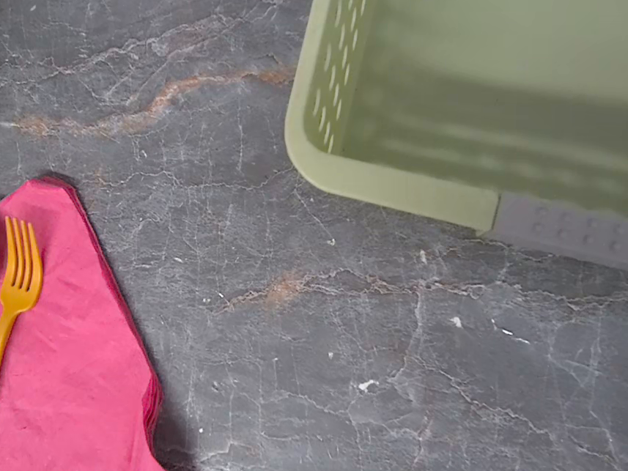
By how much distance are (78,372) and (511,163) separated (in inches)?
8.89

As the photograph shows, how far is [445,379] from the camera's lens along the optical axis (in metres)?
0.226

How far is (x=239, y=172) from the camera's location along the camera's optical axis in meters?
0.244

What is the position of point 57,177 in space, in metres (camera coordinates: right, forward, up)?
(-0.142, 0.252, 0.030)

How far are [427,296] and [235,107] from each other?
0.411 feet

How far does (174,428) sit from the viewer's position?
23.3cm

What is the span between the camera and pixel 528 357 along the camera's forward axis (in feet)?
0.739

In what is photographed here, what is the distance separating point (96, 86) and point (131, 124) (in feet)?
0.100

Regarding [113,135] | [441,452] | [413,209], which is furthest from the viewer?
[113,135]

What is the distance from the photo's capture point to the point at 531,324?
226mm

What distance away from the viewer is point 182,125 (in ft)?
0.816

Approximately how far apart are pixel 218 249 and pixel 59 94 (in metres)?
0.124

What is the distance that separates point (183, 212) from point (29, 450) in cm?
14.2

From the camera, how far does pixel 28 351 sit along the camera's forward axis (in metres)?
0.239

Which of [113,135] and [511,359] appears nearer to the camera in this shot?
[511,359]

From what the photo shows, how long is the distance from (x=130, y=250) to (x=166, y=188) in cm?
3.6

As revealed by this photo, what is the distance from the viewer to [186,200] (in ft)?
0.802

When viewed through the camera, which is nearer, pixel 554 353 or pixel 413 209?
pixel 413 209

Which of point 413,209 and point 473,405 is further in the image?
point 473,405

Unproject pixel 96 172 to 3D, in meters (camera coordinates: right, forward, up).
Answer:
(-0.118, 0.250, 0.032)

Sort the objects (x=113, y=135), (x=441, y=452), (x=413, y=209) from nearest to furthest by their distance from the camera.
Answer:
(x=413, y=209) → (x=441, y=452) → (x=113, y=135)

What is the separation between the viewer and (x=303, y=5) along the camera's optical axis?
0.819 feet

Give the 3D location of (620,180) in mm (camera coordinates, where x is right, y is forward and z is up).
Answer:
(123, 228, 21)
